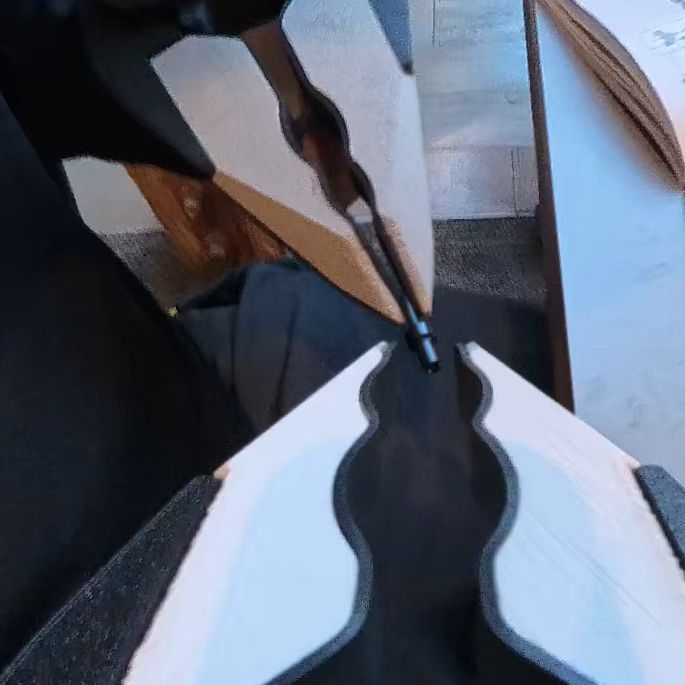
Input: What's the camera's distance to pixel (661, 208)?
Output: It's about 224 millimeters away.
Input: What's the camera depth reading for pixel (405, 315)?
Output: Somewhere near 160 millimeters.
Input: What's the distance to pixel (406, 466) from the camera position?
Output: That's 302 millimeters.
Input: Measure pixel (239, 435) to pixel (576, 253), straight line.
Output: They're about 186 millimeters apart.
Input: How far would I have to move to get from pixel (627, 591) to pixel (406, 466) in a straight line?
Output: About 236 millimeters, straight-line.
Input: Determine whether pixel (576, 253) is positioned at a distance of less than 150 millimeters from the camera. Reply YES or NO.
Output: NO
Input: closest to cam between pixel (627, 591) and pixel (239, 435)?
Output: I'd say pixel (627, 591).
